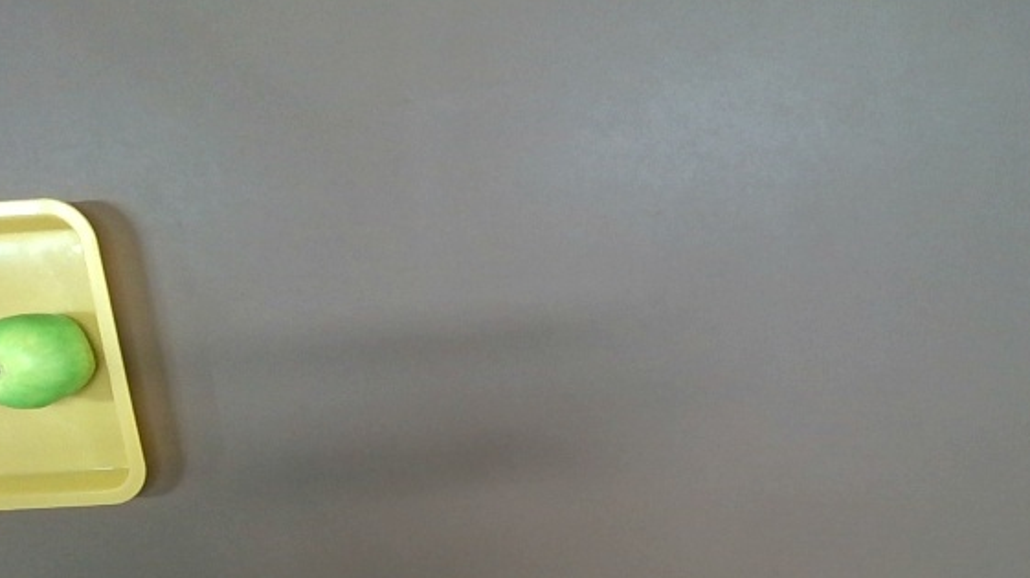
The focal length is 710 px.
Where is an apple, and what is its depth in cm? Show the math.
Pixel: (32, 358)
Edges: (33, 314), (33, 408)
Size in pixels = 408 - 314 = 94 px
Physical size ~ 7.6 cm
Distance = focal length * physical size / size in pixels = 710 * 7.6 / 94 = 57.4 cm
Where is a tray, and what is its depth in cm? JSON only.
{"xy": [54, 476], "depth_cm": 64.9}
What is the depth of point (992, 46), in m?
0.534
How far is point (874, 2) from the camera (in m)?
0.531
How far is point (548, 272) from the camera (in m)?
0.592
